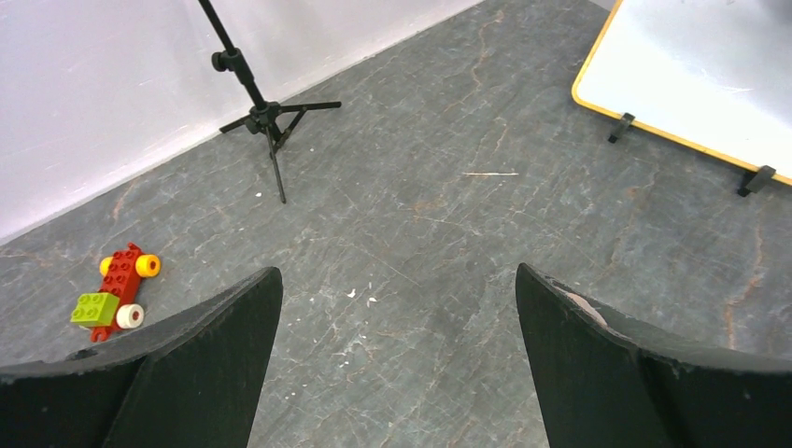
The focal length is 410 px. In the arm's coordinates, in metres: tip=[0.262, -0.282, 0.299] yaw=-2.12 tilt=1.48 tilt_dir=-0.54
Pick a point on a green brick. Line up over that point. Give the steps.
Green brick: at (97, 303)
Where the gripper would land: (432, 409)
Error right in the picture ≈ -0.354 m
Error up in the picture ≈ 0.105 m
Picture right, in the arm's axes = (cos(yaw), sin(yaw)) = (cos(-2.12), sin(-2.12)) = (-0.522, -0.853)
Picture up, in the arm's axes = (-sin(yaw), cos(yaw)) = (0.853, -0.522)
Move = error right · picture right + error up · picture up = -0.354 · (-0.522, -0.853) + 0.105 · (0.853, -0.522) = (0.274, 0.247) m
New position = tip + move = (0.262, -0.282) + (0.274, 0.247) = (0.536, -0.035) m
Distance to move = √(0.274² + 0.247²) = 0.369 m
Lined up before moving (within 0.02 m)? 0.369 ≥ 0.02, so no
